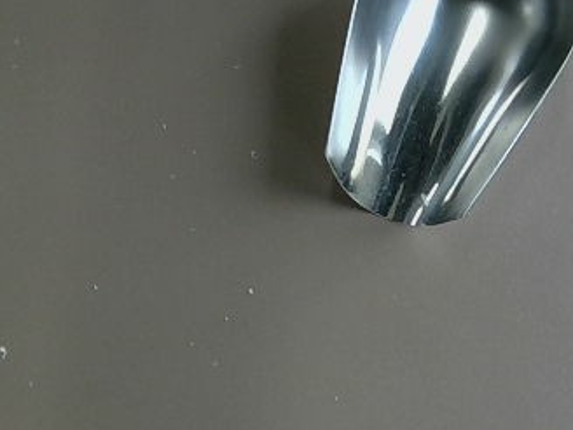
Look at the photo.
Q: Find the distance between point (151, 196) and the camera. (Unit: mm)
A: 388 mm from the camera.
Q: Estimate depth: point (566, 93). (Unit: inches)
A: About 14.5 in from the camera.
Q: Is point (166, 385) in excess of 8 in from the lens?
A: Yes.
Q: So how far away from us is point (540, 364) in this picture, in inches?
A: 14.1 in, roughly.
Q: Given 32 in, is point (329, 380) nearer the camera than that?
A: Yes.
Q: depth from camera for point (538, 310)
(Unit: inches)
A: Its depth is about 14.2 in.
